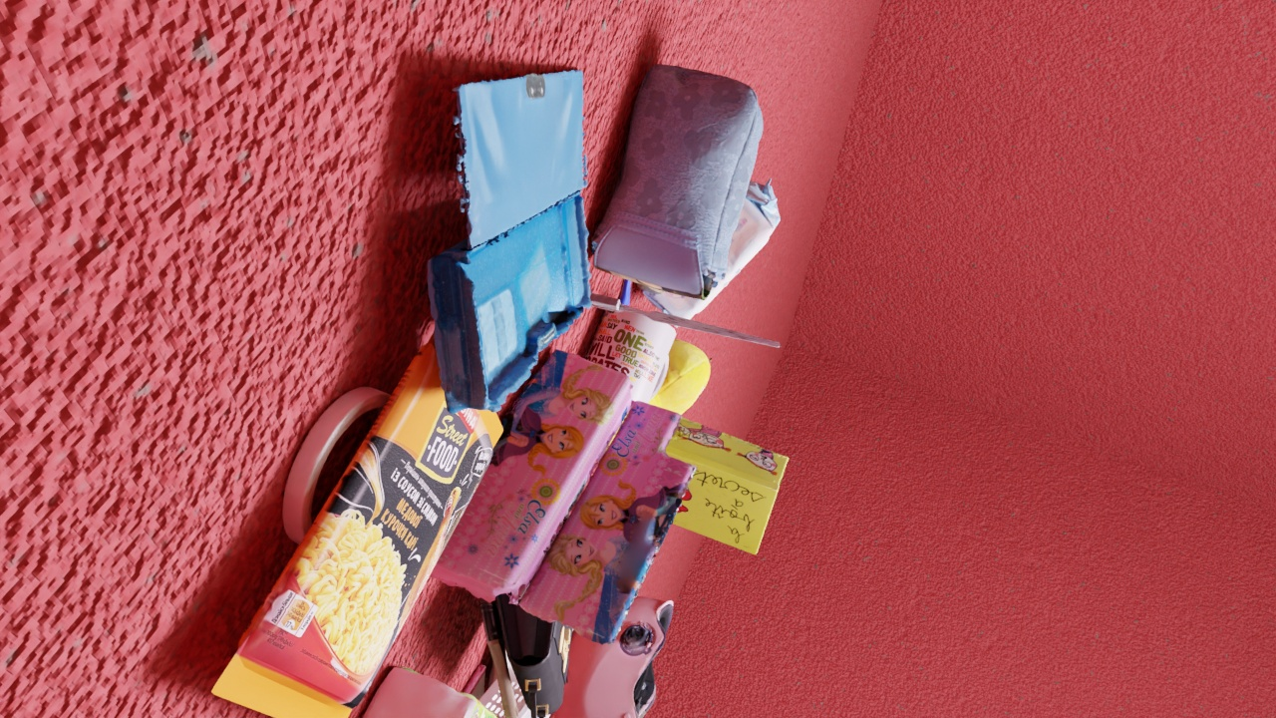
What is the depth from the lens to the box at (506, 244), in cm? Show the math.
Edge pixels: (496, 80), (496, 411)
True span parallel to the image plane: about 20.5 cm
Span in pixels = 411 - 80 = 331 px
Focal length: about 910 px
Distance from the camera = focal length * true span / span in pixels = 910 * 20.5 / 331 = 56.4 cm
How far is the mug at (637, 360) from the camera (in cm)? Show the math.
Edge pixels: (663, 323), (632, 400)
True span parallel to the image plane: about 8.4 cm
Span in pixels = sqrt((663 - 632)^2 + (400 - 323)^2) = 83 px
Distance from the camera = focal length * true span / span in pixels = 910 * 8.4 / 83 = 92.1 cm
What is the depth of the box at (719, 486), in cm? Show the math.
Edge pixels: (666, 448), (779, 490)
True span parallel to the image plane: about 15.3 cm
Span in pixels = sqrt((779 - 666)^2 + (490 - 448)^2) = 121 px
Distance from the camera = focal length * true span / span in pixels = 910 * 15.3 / 121 = 115.1 cm
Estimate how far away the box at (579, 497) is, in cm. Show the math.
Edge pixels: (601, 365), (488, 600)
True span parallel to the image plane: about 20.4 cm
Span in pixels = sqrt((601 - 488)^2 + (600 - 365)^2) = 261 px
Distance from the camera = focal length * true span / span in pixels = 910 * 20.4 / 261 = 71.1 cm
